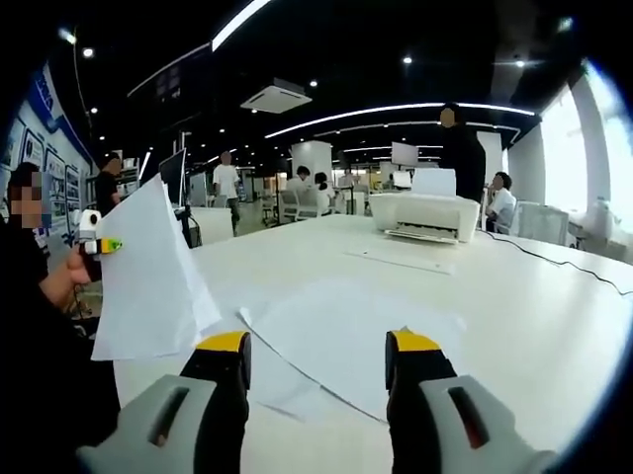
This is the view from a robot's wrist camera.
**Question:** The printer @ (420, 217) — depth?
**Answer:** 70.8 cm.

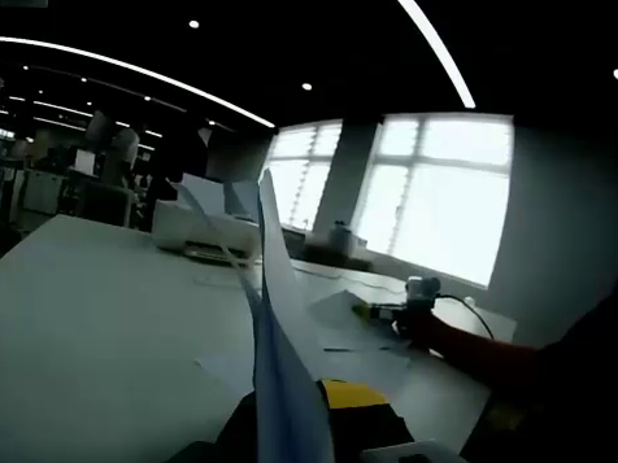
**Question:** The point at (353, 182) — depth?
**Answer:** 346.2 cm.

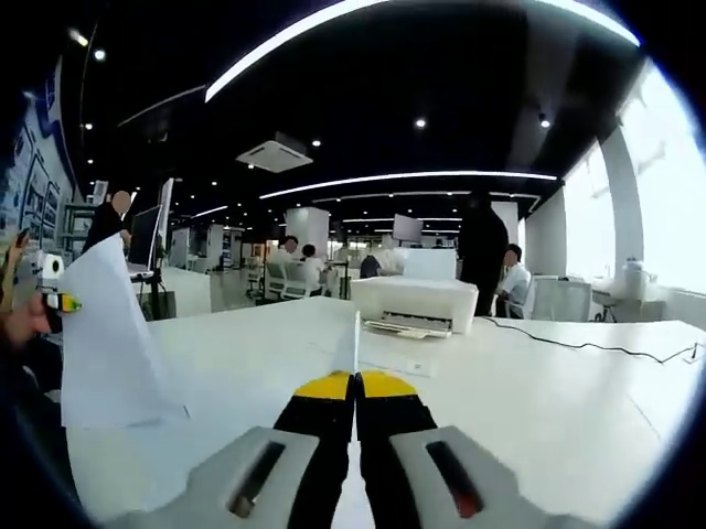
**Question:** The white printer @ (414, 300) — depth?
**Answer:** 73.3 cm.

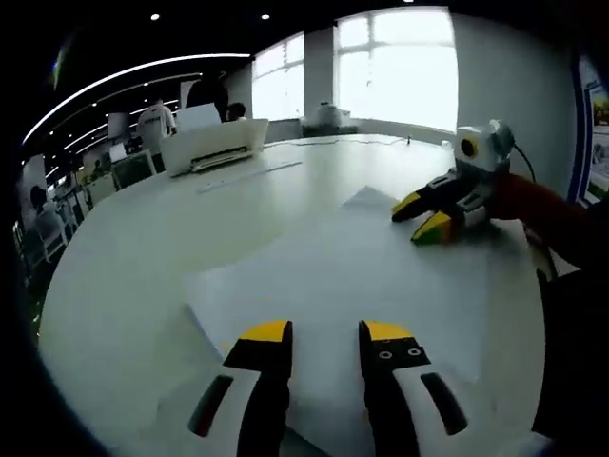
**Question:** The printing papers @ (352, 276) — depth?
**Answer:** 16.4 cm.

